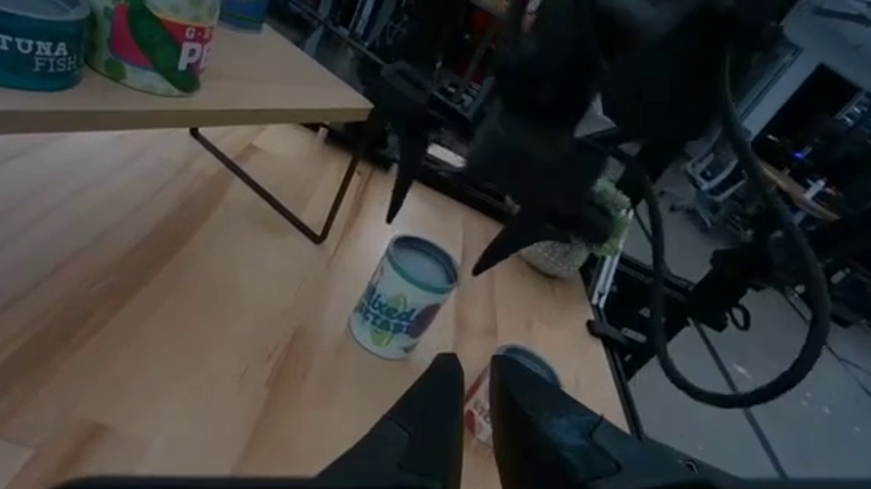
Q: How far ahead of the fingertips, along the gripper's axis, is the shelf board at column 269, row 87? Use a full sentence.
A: The forward offset of the shelf board at column 269, row 87 from the gripper's fingertips along the tool axis is 11.3 in.
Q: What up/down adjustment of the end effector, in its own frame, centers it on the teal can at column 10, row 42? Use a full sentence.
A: The up/down offset of the teal can at column 10, row 42 from the tool axis, in the end effector's frame, is 3.2 in up.
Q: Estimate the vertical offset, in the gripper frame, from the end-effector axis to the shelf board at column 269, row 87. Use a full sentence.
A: The TCP, moving up or down in the gripper's own frame to center on the shelf board at column 269, row 87, needs to go 2.6 in up.
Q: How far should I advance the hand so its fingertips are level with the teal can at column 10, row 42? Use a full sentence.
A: The forward distance from the fingertips along the gripper's pointing direction to the teal can at column 10, row 42 is 5.7 in.
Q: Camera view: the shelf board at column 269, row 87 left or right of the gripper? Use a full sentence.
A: To center on the shelf board at column 269, row 87, the arm must translate left.
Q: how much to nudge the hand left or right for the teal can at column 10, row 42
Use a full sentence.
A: Measured left/right from the fingertips, the teal can at column 10, row 42 sits 7.6 in to the left.
